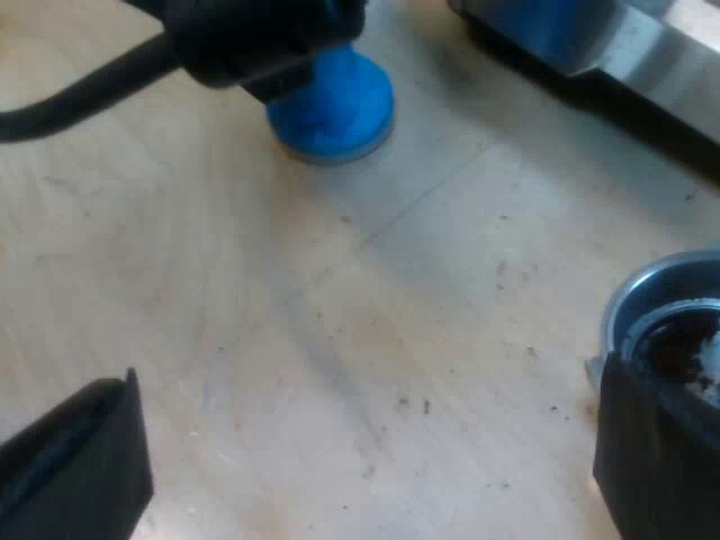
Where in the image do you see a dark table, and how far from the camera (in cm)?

not found

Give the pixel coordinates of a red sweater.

no red sweater visible

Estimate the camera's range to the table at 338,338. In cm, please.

about 22.4 centimetres

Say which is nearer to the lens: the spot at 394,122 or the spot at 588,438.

the spot at 588,438

